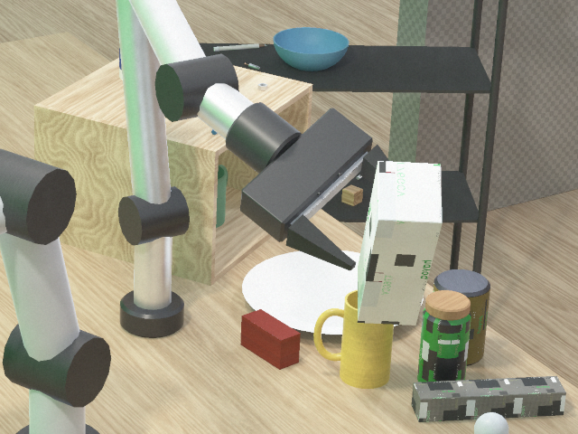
Question: Work out how far the mug at column 358, row 346 is from the camera's viewpoint. In meters, please. Number only.
Answer: 2.51

Question: What's the z-distance of the box at column 488, row 398 from the camera? In meters, please. Number only.
Answer: 2.47

Question: Depth-wise, how much farther is point column 564, row 243 than the jar at column 444, row 337? In meters, please. Number only.
Answer: 2.18

Question: How far into the scene is point column 271, row 38, counting from the camera? In meters, please. Number only.
Answer: 5.82

Question: Please determine how far apart the box at column 488, row 398 and the mug at column 358, row 346 are. In meters, please. Number only.
Answer: 0.18

